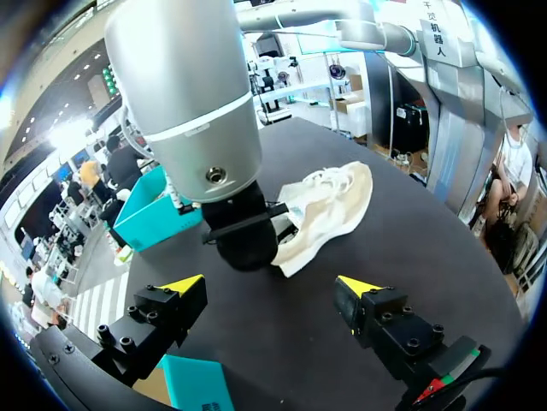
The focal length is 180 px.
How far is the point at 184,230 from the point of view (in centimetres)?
53.5

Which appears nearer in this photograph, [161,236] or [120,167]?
[161,236]

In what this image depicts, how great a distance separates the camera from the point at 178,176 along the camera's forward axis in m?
0.123

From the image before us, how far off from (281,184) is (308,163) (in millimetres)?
135

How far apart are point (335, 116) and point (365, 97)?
1.477 ft

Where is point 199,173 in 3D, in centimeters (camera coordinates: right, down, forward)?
(-5.2, -2.6, 12.1)

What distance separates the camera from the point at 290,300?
1.002ft

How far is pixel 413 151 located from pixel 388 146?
356mm

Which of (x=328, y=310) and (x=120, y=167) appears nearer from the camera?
(x=328, y=310)

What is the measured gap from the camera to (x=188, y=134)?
0.096 meters

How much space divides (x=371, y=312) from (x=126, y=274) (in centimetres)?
169.3

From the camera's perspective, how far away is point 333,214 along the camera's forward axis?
302 millimetres

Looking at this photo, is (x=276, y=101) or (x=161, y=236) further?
(x=276, y=101)

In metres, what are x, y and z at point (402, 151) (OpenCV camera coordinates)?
(1.547, -0.687, 1.652)

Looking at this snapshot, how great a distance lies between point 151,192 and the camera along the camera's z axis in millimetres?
764

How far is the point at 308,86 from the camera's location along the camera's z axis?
2.038m

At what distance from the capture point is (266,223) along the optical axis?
203 millimetres

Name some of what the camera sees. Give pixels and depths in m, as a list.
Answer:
- shoe (329, 211): 0.299 m
